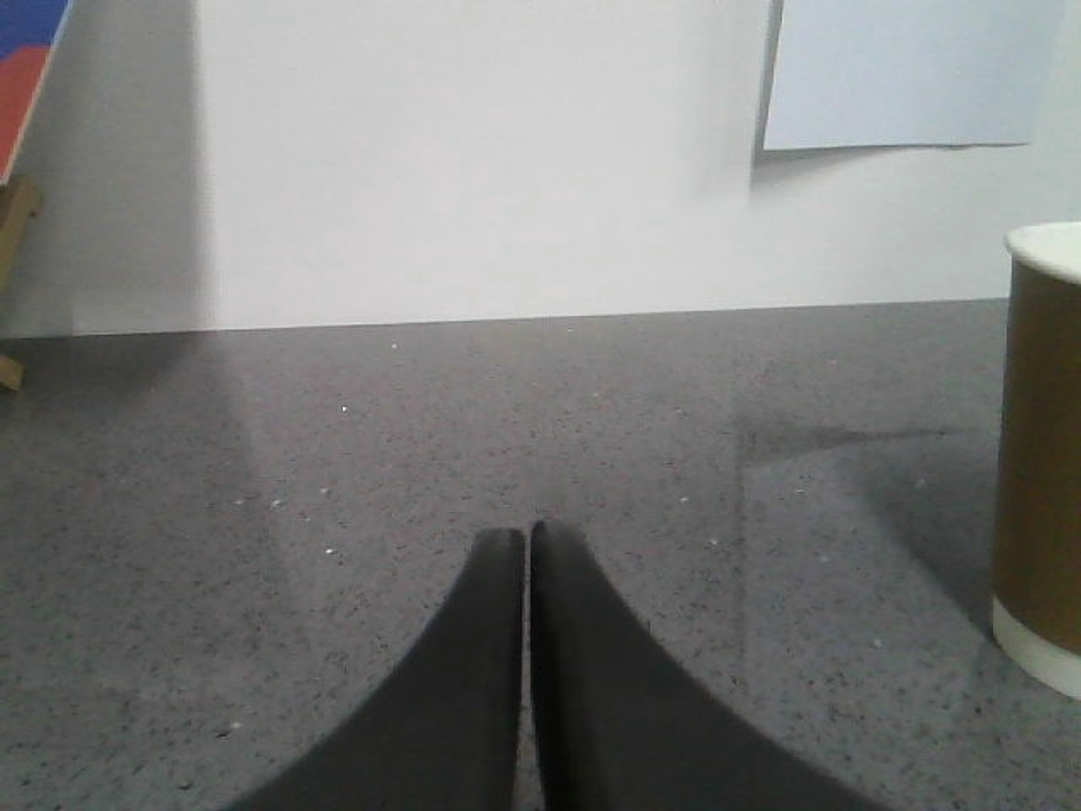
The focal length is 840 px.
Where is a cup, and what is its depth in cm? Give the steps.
Pixel: (1039, 446)
Opposite edges: (1035, 225), (1035, 676)
Size in pixels = 676 - 225 = 451 px
Actual size ~ 14.1 cm
Distance = focal length * actual size / size in pixels = 840 * 14.1 / 451 = 26.3 cm
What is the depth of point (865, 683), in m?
0.27
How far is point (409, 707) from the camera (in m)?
0.07
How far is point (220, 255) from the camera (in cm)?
61.7
